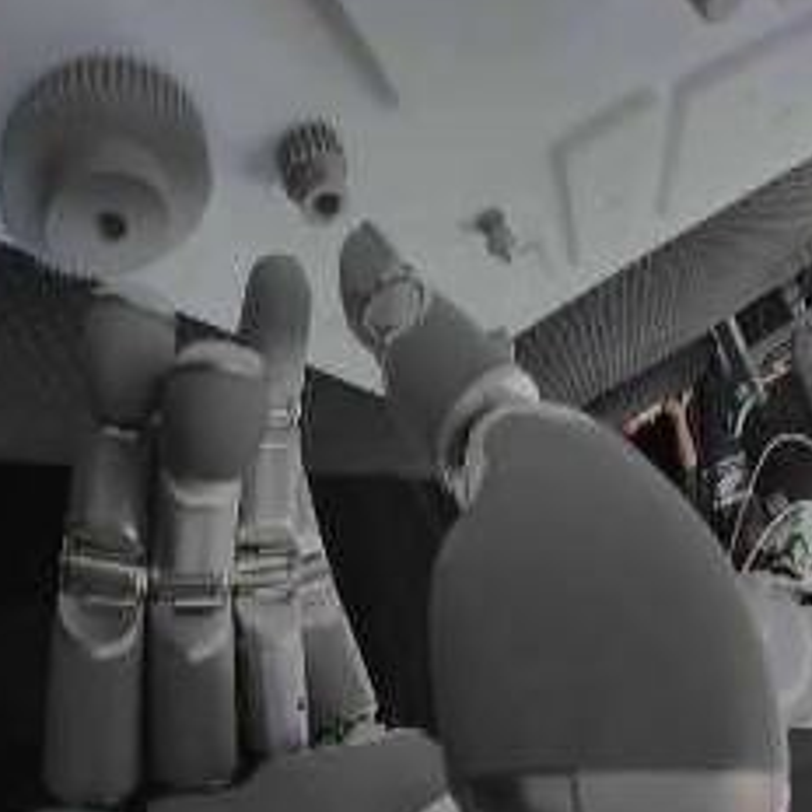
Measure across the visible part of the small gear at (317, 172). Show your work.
Physical size ≈ 2.1 cm
Endpoints: (281, 184), (345, 163)
Apparent size = sqrt((345 - 281)^2 + (184 - 163)^2) = 67 px
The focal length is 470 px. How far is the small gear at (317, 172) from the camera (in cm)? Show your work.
Depth = focal length * physical size / apparent size = 470 * 2.1 / 67 = 14.7 cm
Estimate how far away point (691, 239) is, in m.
0.32
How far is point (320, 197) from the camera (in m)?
0.14
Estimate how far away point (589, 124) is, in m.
0.17
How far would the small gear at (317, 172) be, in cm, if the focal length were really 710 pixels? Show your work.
Depth = focal length * physical size / apparent size = 710 * 2.1 / 67 = 22.3 cm
